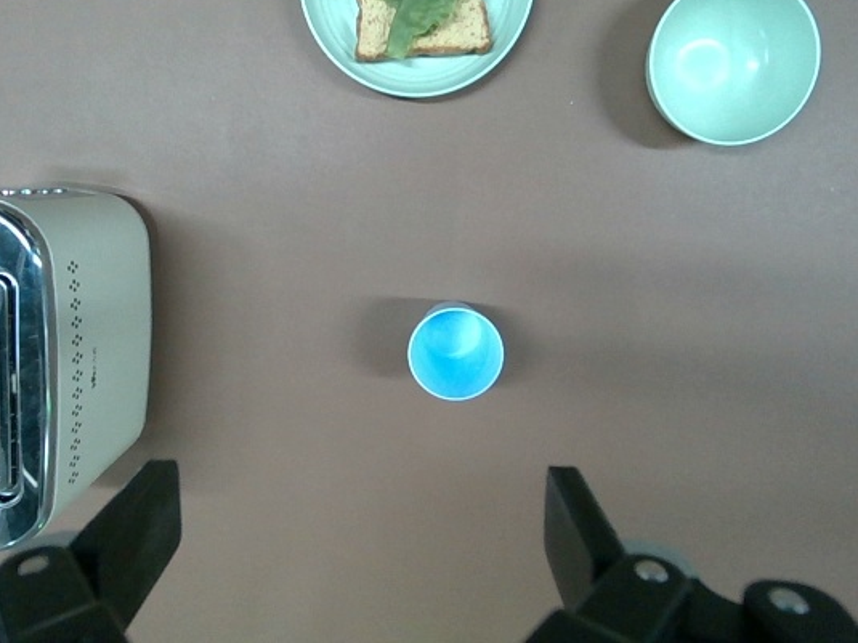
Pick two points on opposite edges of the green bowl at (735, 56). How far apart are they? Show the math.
True size: about 13.3 cm
Edge pixels: (654, 31), (813, 84)
Size in pixels = sqrt((813 - 654)^2 + (84 - 31)^2) = 168 px
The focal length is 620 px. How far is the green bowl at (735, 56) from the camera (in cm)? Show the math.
Depth = focal length * true size / size in pixels = 620 * 13.3 / 168 = 49.1 cm
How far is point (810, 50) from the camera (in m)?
0.50
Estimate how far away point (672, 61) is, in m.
0.53
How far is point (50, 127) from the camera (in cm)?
56.8
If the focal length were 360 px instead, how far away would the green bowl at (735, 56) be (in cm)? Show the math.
Depth = focal length * true size / size in pixels = 360 * 13.3 / 168 = 28.5 cm
